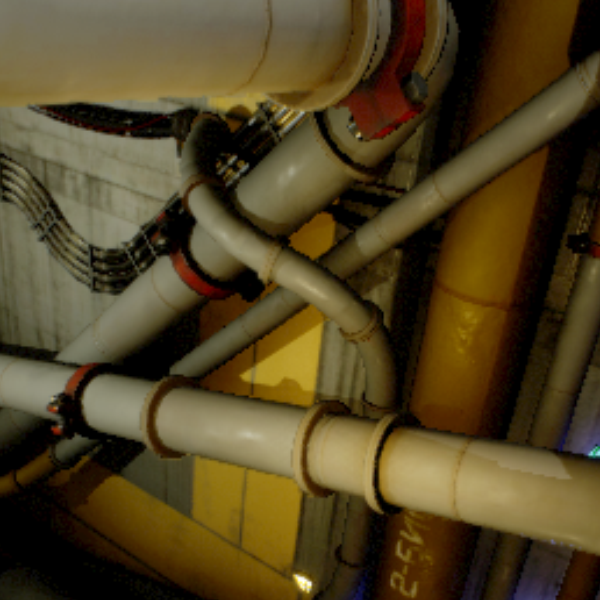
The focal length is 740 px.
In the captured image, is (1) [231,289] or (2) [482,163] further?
(1) [231,289]

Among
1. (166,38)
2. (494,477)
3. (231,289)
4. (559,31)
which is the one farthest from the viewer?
(231,289)

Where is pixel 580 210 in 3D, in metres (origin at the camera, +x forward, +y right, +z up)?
(4.90, 1.84, 0.55)

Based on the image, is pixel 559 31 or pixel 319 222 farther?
pixel 319 222

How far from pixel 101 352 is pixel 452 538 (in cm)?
335

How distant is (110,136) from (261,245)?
2.62 meters

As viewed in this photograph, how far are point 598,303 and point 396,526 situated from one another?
2285 millimetres

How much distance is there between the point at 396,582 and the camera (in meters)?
5.67

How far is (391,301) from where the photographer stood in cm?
542

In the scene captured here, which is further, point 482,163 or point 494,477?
point 482,163

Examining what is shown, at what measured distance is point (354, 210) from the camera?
5.44 m

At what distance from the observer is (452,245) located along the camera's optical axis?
15.7ft

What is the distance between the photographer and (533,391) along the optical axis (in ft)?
17.6

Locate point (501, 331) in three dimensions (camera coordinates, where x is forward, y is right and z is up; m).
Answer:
(4.75, 1.30, -0.23)

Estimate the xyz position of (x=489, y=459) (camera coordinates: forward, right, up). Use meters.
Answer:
(3.93, 1.04, -0.89)

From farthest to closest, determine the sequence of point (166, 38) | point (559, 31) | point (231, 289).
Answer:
point (231, 289), point (559, 31), point (166, 38)

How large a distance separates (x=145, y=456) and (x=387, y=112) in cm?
555

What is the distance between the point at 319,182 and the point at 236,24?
2353mm

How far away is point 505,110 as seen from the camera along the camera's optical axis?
4.33 metres

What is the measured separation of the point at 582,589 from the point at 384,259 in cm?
275

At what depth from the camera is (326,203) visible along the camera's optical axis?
16.2ft

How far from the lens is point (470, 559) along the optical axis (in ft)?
18.5

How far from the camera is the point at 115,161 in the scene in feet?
22.6
